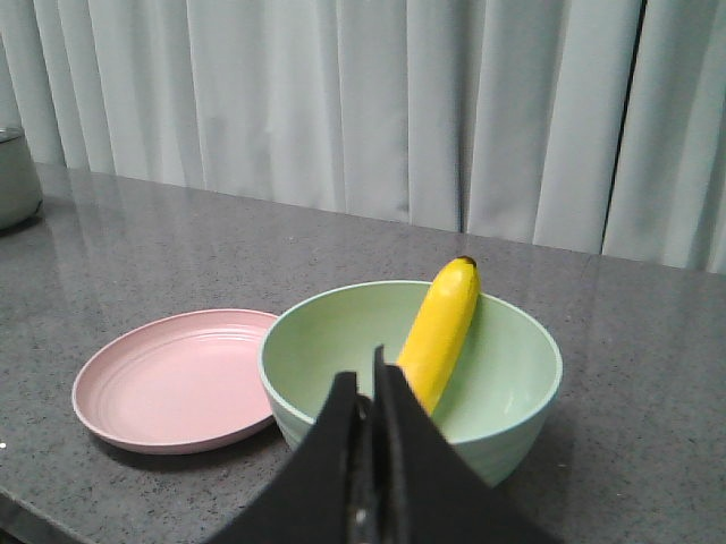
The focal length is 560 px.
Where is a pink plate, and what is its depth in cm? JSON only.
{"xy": [175, 385], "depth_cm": 49.1}
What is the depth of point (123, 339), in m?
0.524
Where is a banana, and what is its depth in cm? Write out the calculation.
Location: (432, 348)
Opposite edges: (414, 320), (463, 341)
Size in the image = sqrt((463 - 414)^2 + (341 - 320)^2) = 53 px
True size ≈ 3.9 cm
Distance from the camera = focal length * true size / size in the image = 560 * 3.9 / 53 = 41.2 cm
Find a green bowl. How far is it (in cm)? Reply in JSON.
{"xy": [490, 414], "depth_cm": 41.8}
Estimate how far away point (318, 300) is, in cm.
44.2
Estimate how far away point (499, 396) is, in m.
0.421
